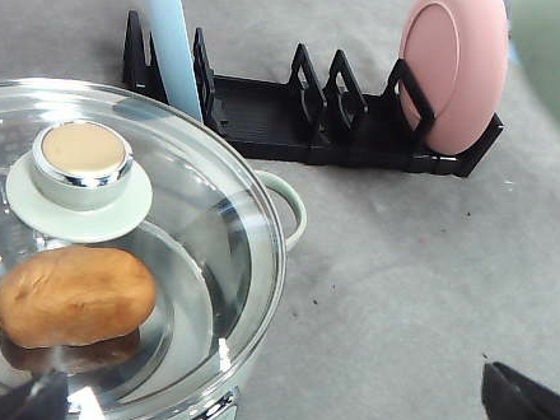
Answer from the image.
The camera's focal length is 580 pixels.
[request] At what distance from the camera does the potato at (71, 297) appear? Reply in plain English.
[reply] The picture puts the potato at (71, 297) at a depth of 34.3 centimetres.
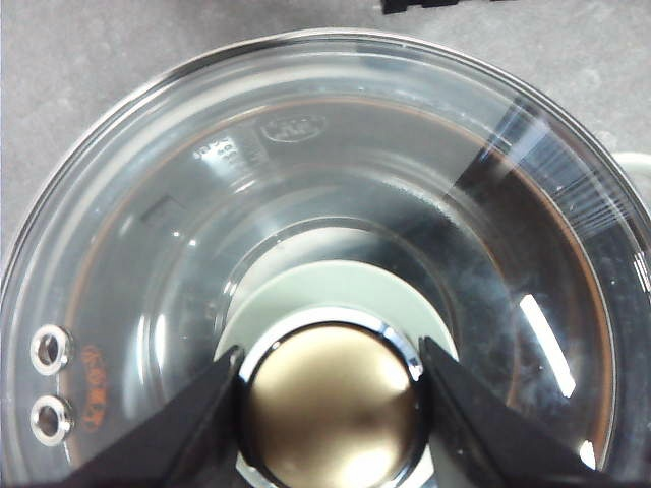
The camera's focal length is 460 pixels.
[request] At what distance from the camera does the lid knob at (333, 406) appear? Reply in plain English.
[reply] The picture puts the lid knob at (333, 406) at a depth of 10.0 centimetres.
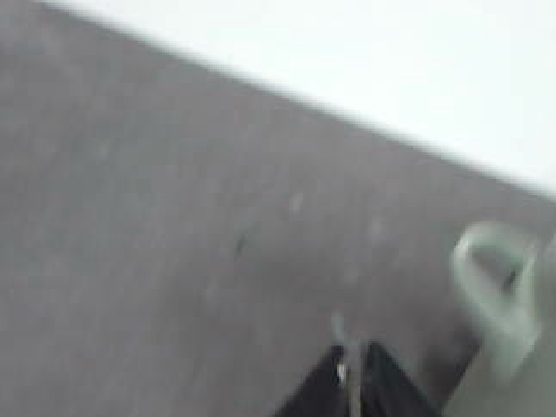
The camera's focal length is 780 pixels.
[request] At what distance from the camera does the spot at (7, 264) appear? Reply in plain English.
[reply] The picture puts the spot at (7, 264) at a depth of 42.7 centimetres.
